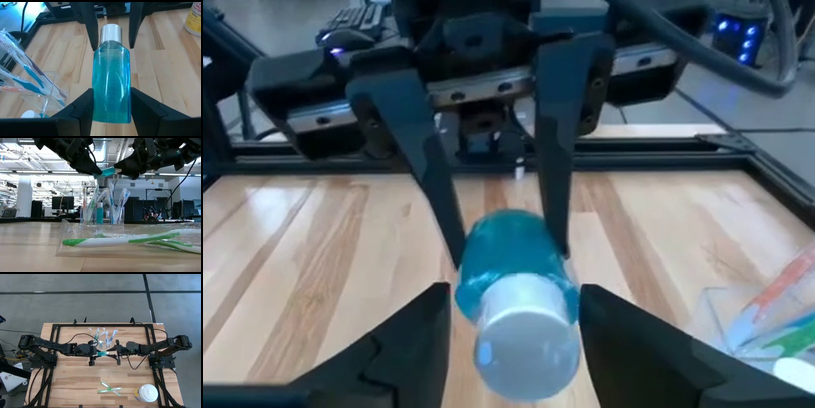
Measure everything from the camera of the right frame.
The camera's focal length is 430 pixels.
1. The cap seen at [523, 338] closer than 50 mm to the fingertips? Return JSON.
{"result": true}
